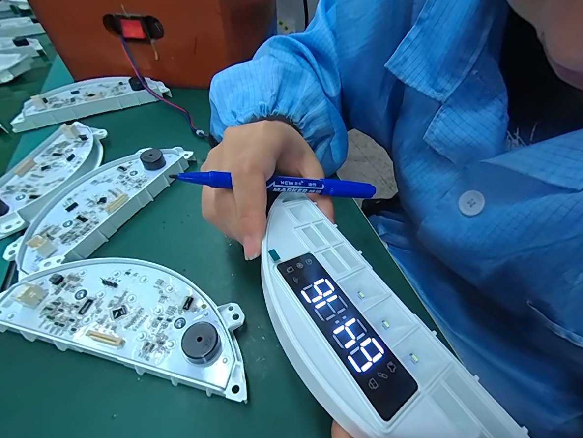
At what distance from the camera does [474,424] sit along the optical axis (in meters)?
0.106

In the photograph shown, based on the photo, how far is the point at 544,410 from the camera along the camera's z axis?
277 millimetres

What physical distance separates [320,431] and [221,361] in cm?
6.9

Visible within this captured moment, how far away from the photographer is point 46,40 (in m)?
0.633

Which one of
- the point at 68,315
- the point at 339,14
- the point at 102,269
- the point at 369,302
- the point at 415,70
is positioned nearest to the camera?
the point at 369,302

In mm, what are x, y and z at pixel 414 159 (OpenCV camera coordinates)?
(116, -56, 260)

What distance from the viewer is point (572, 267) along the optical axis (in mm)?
183

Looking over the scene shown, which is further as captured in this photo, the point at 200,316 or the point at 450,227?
the point at 450,227

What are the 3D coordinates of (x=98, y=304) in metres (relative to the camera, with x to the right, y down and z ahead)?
(-0.129, 0.057, 0.184)

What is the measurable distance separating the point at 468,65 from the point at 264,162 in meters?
0.162

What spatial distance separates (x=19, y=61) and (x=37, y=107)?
200 mm

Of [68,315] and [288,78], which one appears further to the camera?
[288,78]

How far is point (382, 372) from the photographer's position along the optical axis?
0.358ft

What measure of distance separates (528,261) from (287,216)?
0.190 meters

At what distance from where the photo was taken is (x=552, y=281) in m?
0.193

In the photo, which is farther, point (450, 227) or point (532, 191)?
point (450, 227)

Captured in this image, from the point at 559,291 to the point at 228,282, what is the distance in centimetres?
23.4

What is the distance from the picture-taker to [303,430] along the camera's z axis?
159 mm

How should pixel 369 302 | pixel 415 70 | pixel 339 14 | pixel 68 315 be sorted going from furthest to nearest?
pixel 339 14 → pixel 415 70 → pixel 68 315 → pixel 369 302

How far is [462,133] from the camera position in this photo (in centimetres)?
21.1

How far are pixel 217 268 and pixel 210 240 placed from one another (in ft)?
0.096

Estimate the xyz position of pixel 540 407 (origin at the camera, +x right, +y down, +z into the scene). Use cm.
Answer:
(25.2, 19.0, 27.9)

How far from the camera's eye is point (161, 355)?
0.167 meters
